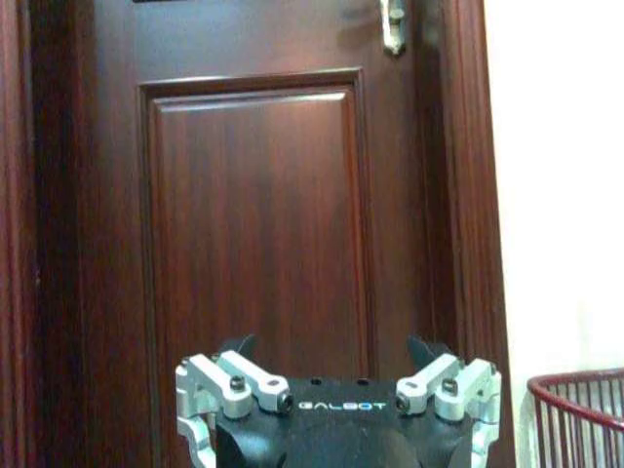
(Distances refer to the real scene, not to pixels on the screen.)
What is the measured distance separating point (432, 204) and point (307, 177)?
24.0 centimetres

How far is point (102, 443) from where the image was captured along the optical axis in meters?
0.59

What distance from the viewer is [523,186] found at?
53.9 centimetres

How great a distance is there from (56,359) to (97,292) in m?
0.10

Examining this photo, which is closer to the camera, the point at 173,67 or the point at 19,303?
the point at 19,303

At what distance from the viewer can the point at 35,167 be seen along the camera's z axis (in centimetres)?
50.5

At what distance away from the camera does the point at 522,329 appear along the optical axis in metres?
0.53

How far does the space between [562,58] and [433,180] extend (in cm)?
26.4

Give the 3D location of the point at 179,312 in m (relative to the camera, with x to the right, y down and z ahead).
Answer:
(-0.257, 0.104, 0.605)

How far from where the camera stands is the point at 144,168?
0.60 metres

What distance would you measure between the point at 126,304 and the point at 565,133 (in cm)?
81.9

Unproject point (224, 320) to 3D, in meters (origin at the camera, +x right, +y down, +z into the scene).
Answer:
(-0.173, 0.116, 0.609)

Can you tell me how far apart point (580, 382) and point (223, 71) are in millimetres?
749

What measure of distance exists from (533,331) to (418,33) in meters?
0.46

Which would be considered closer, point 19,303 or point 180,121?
point 19,303

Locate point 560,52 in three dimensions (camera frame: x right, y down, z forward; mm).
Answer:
(425, -245, 549)

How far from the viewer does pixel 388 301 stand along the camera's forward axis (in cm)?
62.0

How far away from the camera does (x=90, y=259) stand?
0.59 meters

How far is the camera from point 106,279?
0.59 meters

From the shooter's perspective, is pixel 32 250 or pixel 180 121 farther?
pixel 180 121

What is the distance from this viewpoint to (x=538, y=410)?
50.8 cm
